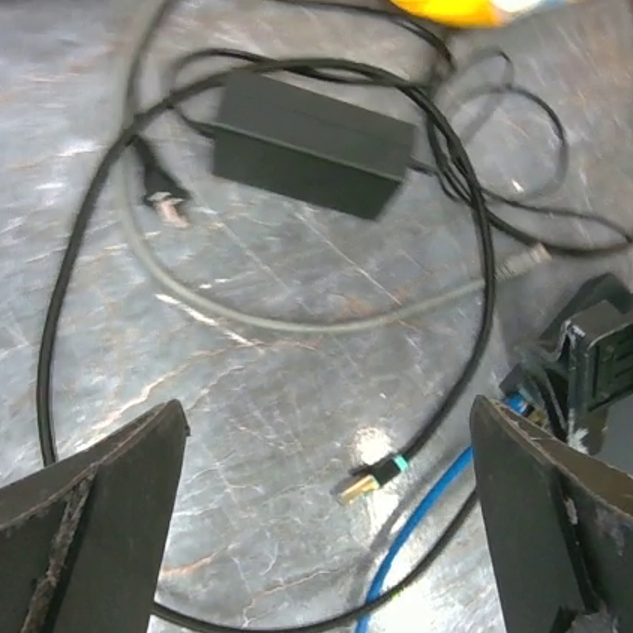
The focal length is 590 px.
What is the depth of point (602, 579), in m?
0.077
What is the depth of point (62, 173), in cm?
33.0
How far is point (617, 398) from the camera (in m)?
0.253
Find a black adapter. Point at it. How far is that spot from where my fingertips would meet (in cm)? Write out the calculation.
Where the fingertips would meet: at (327, 414), depth ≈ 14.9 cm
Black adapter: at (297, 143), depth ≈ 29.8 cm
Forward = object depth − fingertip depth = 29.8 − 14.9 = 14.9 cm
Right of the fingertips ≈ -1.7 cm
Down from the fingertips ≈ -11.9 cm
Total distance = √(forward² + right² + down²) = √(14.9² + (-1.7)² + (-11.9)²) = 19.1 cm
